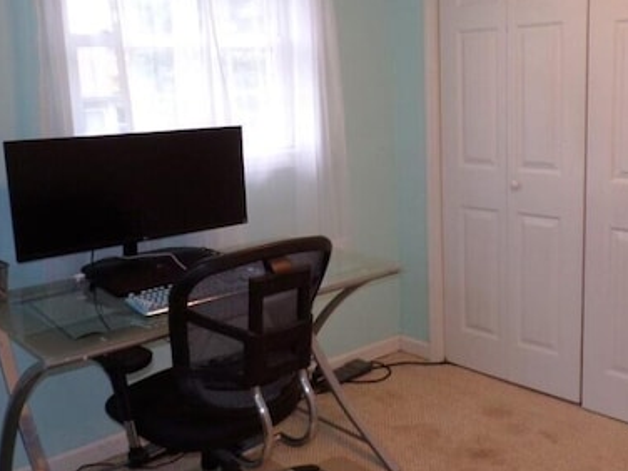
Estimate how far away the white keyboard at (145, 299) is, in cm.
217.2
